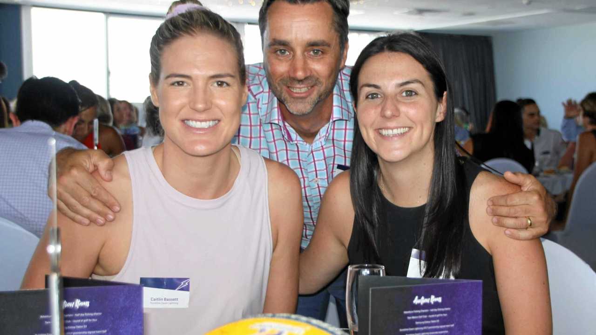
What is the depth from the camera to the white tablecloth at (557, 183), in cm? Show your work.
Edges: (537, 178), (573, 174)
True size across the view ≈ 35.6 cm
Size in the image = √((573 - 537)² + (178 - 174)²) = 36 px
Focal length ≈ 590 px
Depth = focal length · true size / size in the image = 590 · 35.6 / 36 = 583.4 cm
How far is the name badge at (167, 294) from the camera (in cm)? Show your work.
Edges: (143, 292), (189, 292)
True size across the view ≈ 11.2 cm
Size in the image = 189 - 143 = 46 px
Depth = focal length · true size / size in the image = 590 · 11.2 / 46 = 143.7 cm
